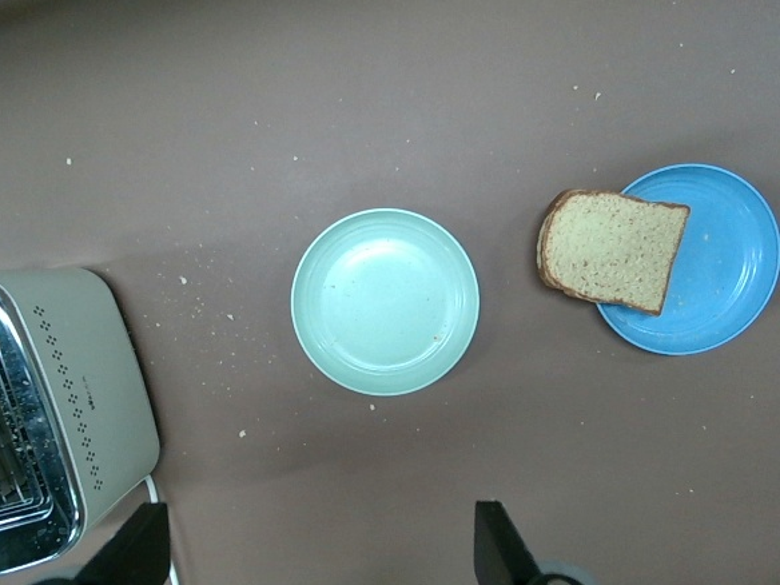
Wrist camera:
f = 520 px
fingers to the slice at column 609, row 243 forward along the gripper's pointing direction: 13.9 in
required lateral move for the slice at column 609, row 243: Right
